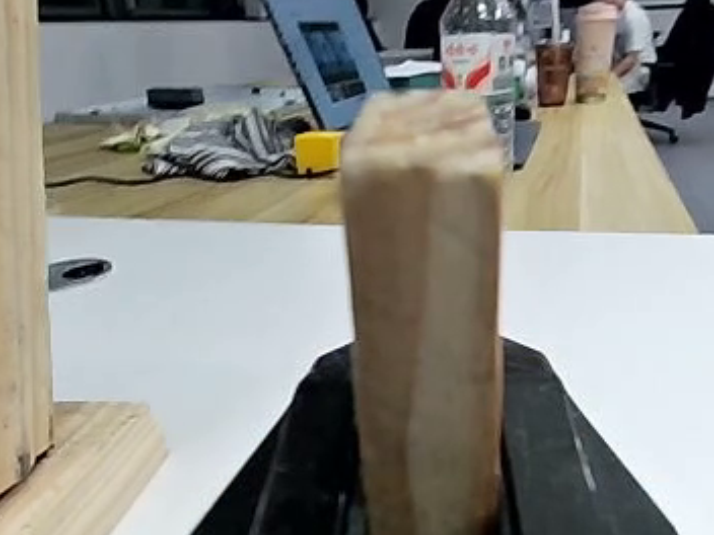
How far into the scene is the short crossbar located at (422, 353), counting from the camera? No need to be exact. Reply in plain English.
I'd estimate 2 inches.

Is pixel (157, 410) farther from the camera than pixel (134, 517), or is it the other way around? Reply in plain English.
Pixel (157, 410) is further away.

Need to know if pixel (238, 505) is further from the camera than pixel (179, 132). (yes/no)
no

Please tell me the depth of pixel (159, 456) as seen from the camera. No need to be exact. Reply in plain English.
It's about 8 inches away.

